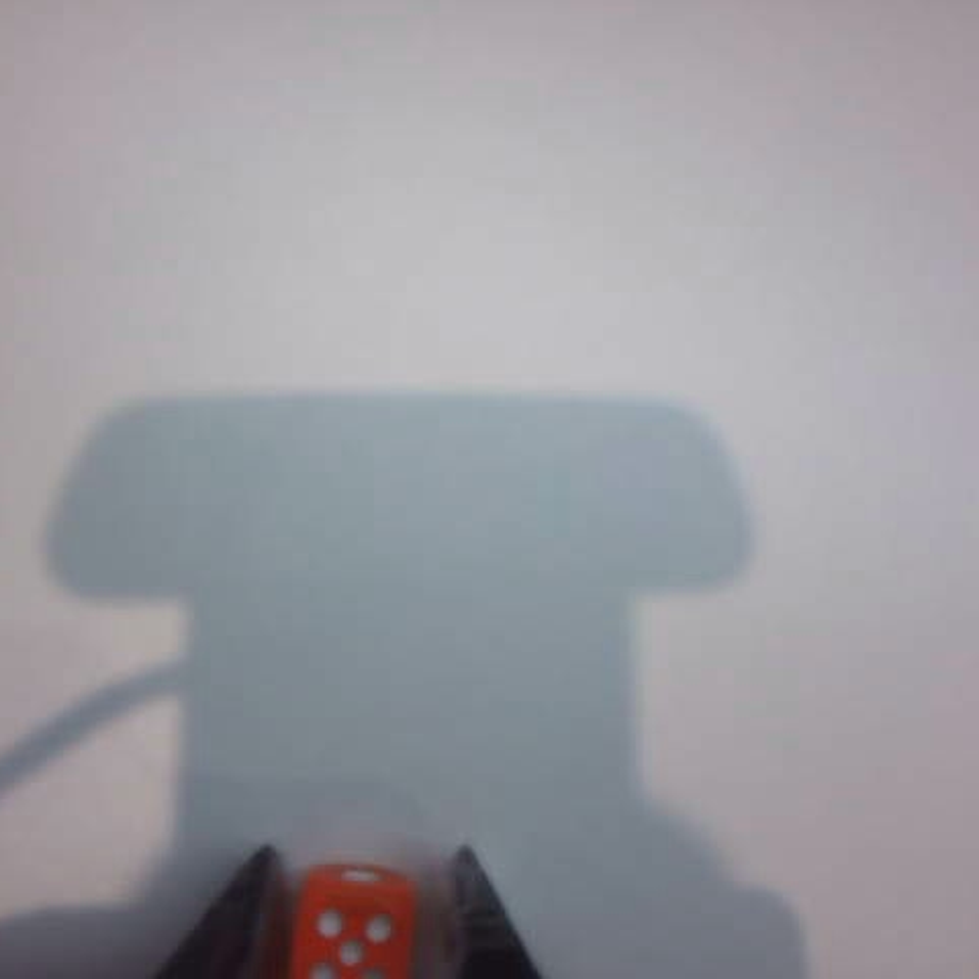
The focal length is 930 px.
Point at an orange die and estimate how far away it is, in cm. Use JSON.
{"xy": [354, 918], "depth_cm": 9.7}
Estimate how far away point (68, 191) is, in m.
0.12
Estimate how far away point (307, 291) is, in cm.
11.9
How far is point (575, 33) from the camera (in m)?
0.13
